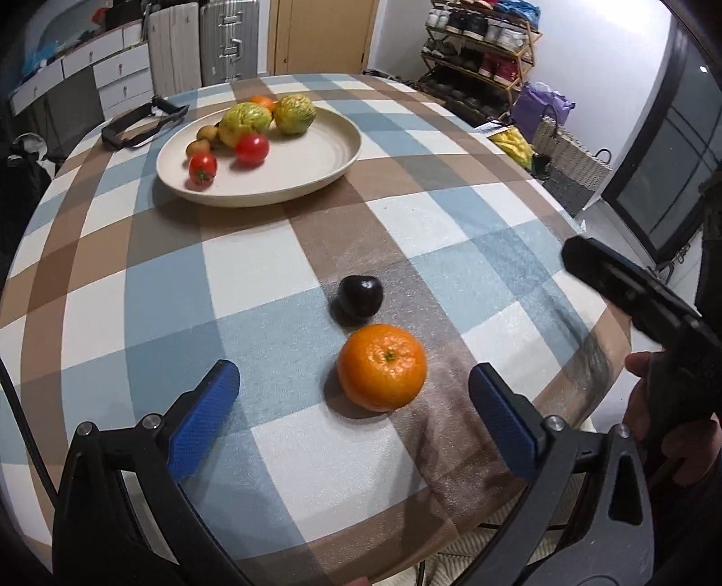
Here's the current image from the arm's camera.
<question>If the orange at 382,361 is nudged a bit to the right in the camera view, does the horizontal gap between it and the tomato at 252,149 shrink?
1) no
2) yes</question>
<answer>1)</answer>
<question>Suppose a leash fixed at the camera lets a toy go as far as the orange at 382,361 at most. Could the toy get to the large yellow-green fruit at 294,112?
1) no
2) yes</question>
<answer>1)</answer>
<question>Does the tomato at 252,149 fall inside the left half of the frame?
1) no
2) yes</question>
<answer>2)</answer>
